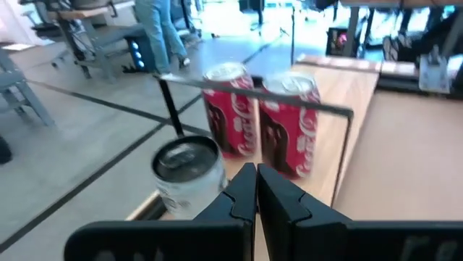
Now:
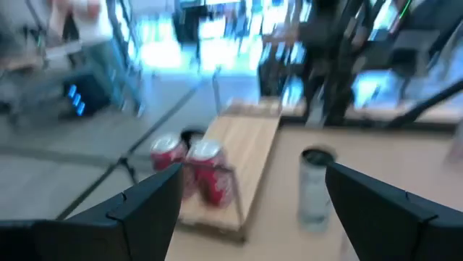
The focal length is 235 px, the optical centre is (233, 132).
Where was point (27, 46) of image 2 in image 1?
[100, 0]
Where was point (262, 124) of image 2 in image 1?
[353, 76]
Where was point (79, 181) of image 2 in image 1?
[133, 131]
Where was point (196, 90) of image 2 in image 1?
[255, 54]
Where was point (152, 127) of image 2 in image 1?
hidden
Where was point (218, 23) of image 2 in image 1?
out of view
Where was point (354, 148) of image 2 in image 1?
out of view
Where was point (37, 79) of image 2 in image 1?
[107, 31]
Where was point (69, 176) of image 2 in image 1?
[126, 125]
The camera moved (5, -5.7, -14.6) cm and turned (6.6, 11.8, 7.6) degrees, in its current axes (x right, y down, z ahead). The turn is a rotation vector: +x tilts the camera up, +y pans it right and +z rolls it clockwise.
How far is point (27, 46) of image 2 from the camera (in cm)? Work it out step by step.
In image 1: (100, 0)
Lens distortion: small
Corrected for the turn = (100, 0) rotated by (-6.6, -11.8, -7.6) degrees = (20, 39)
Parallax in x = 20 - 27 = -7 px, too small to triangulate
Depth ~ 289.7 cm
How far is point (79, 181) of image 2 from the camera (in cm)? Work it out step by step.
In image 1: (133, 131)
Lens distortion: small
Corrected for the turn = (133, 131) rotated by (-6.6, -11.8, -7.6) degrees = (71, 178)
Parallax in x = 71 - 79 = -8 px, too small to triangulate
Depth ~ 194.3 cm
